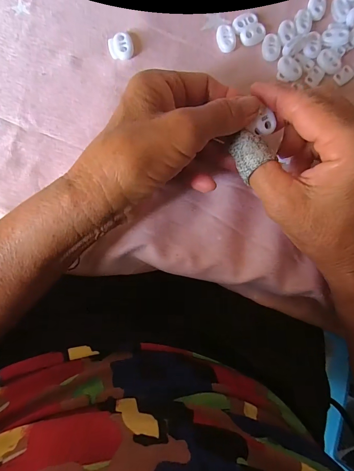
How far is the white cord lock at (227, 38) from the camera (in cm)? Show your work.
Edges: (225, 24), (225, 53)
Physical size ≈ 2.4 cm
Size in the image = 53 - 24 = 29 px
Focal length ≈ 300 px
Depth = focal length · physical size / size in the image = 300 · 2.4 / 29 = 24.8 cm
